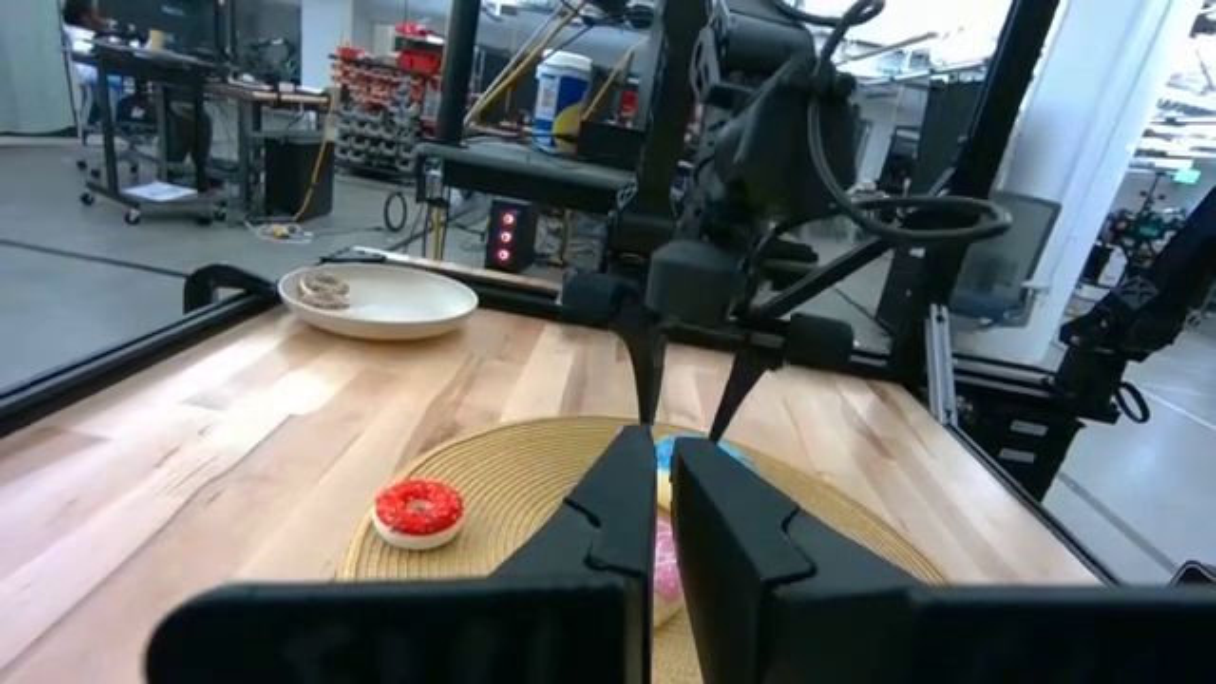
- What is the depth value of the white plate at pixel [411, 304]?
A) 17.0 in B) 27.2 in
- B)
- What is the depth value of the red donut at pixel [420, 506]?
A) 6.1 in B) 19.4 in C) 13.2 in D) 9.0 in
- C)
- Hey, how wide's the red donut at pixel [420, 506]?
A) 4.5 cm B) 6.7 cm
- A)
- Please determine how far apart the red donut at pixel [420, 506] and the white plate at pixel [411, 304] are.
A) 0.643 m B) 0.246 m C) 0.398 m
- C)
